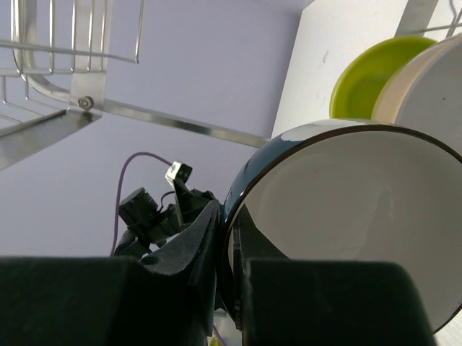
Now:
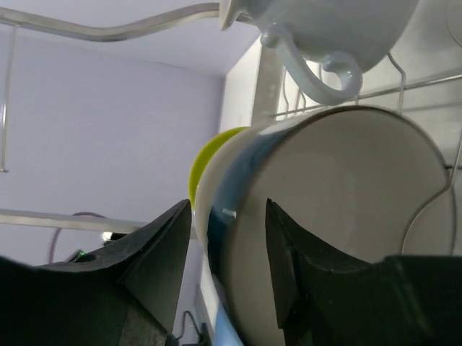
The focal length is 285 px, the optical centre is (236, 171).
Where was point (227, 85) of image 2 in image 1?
[302, 21]
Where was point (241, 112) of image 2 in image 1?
[328, 47]
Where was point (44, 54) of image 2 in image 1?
out of view
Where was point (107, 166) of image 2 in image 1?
[167, 101]
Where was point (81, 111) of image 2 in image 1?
[145, 38]
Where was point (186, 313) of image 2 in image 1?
hidden
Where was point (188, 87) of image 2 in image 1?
[258, 21]
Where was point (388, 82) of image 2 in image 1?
out of view
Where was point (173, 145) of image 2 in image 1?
[236, 85]
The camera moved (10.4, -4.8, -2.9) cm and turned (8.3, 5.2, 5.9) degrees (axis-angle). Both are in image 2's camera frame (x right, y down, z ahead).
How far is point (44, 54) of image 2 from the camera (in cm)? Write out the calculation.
Same point in image 1: out of view, so can't triangulate
Estimated depth ~ 82.2 cm
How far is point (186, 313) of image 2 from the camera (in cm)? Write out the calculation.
Same point in image 1: hidden, so can't triangulate
Estimated depth ~ 96.4 cm
